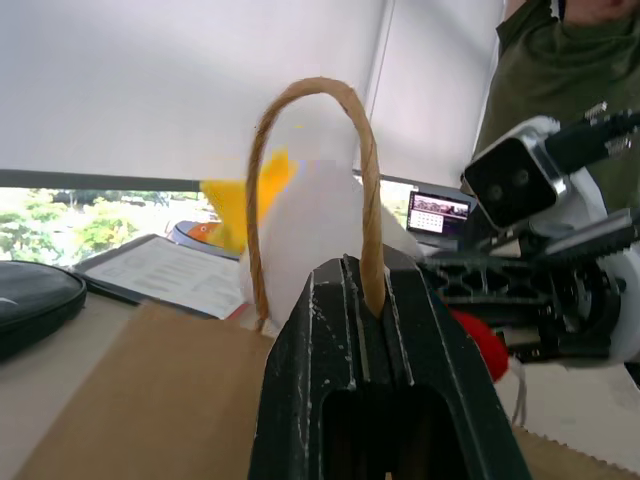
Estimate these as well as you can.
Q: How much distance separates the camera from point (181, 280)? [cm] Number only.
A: 52.9
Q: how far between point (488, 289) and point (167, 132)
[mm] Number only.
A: 865
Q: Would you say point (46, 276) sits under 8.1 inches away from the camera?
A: nope
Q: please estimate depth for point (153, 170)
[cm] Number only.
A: 85.9
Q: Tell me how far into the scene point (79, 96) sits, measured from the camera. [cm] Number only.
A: 68.5
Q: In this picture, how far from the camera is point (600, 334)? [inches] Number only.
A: 5.7
